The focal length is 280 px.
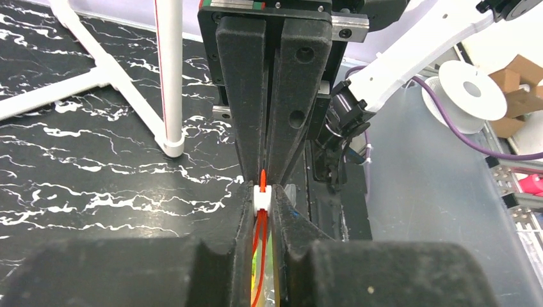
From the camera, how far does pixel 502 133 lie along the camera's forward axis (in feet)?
2.60

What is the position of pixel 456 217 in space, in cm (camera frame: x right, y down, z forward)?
(40.8, 13.2, 58.6)

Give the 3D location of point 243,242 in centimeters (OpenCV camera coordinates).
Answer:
(-0.6, 2.3, 7.4)

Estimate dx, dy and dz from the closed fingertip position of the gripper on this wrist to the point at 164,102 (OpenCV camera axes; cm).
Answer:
(-13.0, -8.7, 20.9)

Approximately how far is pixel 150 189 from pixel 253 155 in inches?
13.59

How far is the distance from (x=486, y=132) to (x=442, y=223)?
392 millimetres

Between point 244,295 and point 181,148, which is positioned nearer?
point 244,295

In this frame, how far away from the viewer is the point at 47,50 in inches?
20.14

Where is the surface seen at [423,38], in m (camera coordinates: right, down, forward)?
(0.220, -0.165, 0.384)

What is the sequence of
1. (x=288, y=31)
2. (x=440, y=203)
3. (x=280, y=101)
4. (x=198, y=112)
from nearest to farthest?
(x=288, y=31) → (x=280, y=101) → (x=198, y=112) → (x=440, y=203)

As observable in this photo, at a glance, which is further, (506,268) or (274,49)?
(506,268)

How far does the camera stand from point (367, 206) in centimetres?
53.8

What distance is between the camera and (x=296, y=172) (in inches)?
21.01

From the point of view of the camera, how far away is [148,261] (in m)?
0.03

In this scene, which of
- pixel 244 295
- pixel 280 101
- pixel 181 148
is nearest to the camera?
pixel 244 295

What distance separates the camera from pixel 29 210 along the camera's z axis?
38.0 cm

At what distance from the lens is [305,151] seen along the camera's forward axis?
56.7cm

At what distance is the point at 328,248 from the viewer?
32mm

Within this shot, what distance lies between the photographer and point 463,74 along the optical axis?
0.74 m

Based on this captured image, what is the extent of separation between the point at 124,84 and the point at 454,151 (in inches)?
30.23

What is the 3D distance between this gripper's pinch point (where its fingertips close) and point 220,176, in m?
0.34

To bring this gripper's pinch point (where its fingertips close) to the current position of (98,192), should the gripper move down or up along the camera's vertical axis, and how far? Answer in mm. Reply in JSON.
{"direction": "down", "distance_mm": 38}

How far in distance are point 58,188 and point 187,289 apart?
0.48 metres

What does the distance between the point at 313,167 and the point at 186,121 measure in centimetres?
26.0

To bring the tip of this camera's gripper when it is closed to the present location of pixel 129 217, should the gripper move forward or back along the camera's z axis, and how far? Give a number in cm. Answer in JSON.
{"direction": "forward", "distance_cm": 26.3}

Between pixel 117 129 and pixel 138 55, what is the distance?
0.18m

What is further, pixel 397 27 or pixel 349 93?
pixel 397 27
